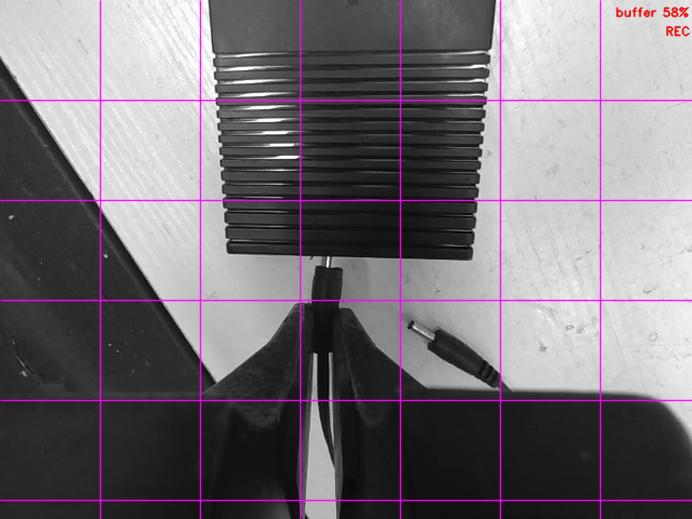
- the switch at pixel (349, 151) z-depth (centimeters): 11.3
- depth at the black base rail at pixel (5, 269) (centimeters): 16.3
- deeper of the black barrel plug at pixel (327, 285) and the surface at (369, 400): black barrel plug at pixel (327, 285)
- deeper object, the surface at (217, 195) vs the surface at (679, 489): surface at (217, 195)
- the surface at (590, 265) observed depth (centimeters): 14.8
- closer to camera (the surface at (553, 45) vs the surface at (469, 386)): surface at (553, 45)
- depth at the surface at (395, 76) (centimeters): 10.8
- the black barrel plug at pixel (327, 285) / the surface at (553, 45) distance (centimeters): 9.0
